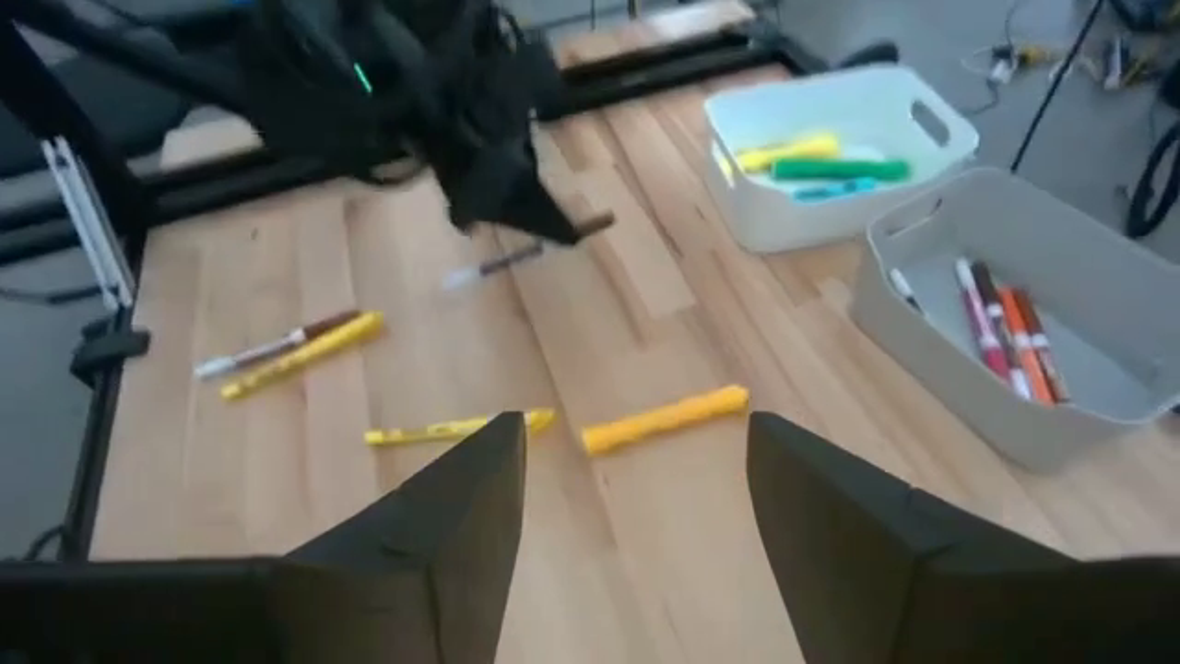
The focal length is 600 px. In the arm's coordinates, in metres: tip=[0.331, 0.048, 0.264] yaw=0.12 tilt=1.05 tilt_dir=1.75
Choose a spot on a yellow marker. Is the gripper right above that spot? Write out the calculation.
Yellow marker: pixel (358, 331)
Spot straight below the gripper: below the image
Offset right in the image: about -0.223 m
Offset up in the image: about 0.256 m
Image right, in the arm's axes = (cos(yaw), sin(yaw)) = (cos(0.12), sin(0.12)) = (0.993, 0.120)
Image up, in the arm's axes = (-sin(yaw), cos(yaw)) = (-0.120, 0.993)
Move = offset right * image right + offset up * image up = -0.223 * (0.993, 0.120) + 0.256 * (-0.120, 0.993) = (-0.252, 0.227) m
Goal = tip + move = (0.331, 0.048) + (-0.252, 0.227) = (0.079, 0.275) m
Length of the move = sqrt((-0.252)^2 + 0.227^2) = 0.339 m
Lined up (within 0.02 m)? 0.339 >= 0.02, so no
